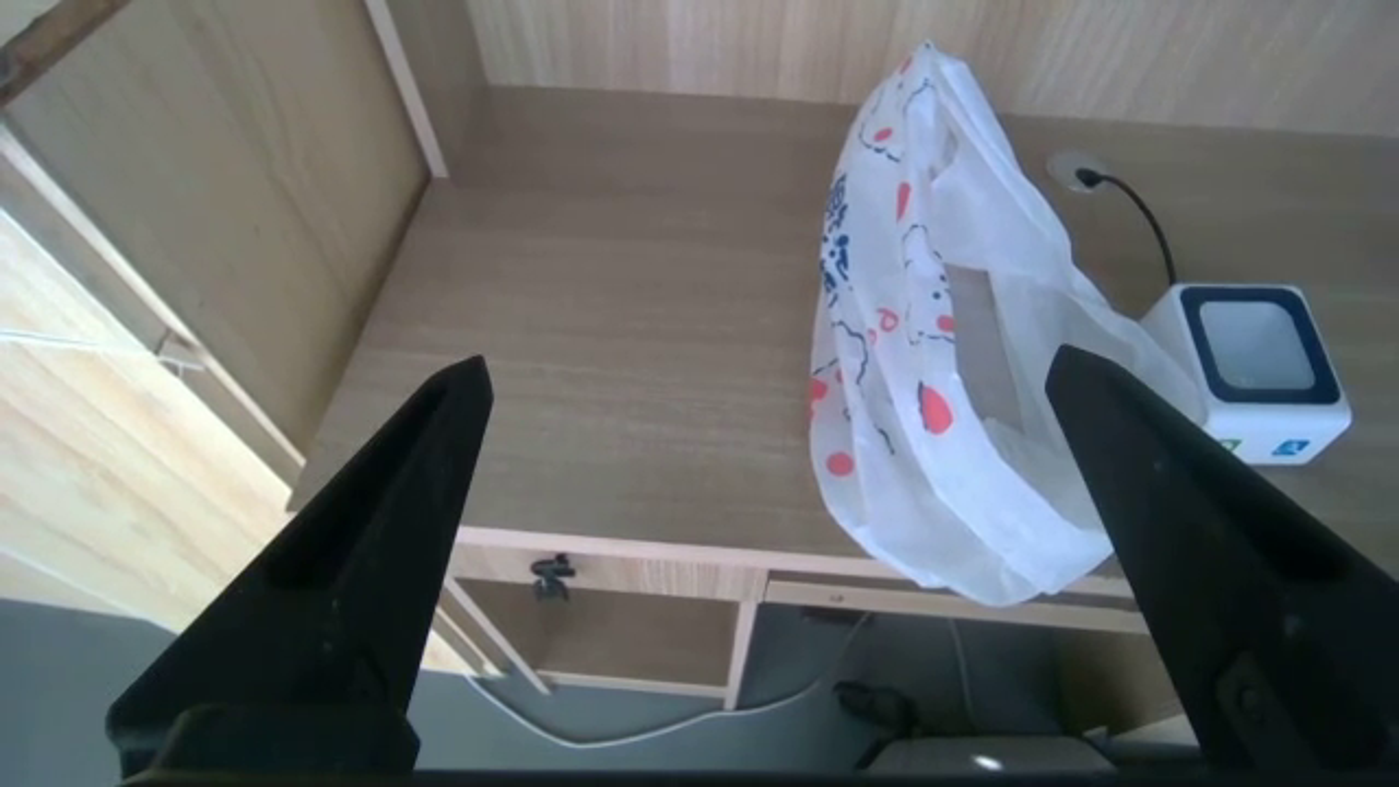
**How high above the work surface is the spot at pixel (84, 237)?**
17.2 cm.

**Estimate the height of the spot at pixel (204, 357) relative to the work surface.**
8.1 cm.

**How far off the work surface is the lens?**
40.9 cm.

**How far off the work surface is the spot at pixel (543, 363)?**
0.0 cm.

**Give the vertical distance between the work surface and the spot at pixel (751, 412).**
0.0 cm.

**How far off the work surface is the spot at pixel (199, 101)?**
18.1 cm.

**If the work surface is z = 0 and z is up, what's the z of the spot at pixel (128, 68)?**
21.4 cm.

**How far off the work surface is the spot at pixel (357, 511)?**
32.4 cm.

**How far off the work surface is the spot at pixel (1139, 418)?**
32.4 cm.

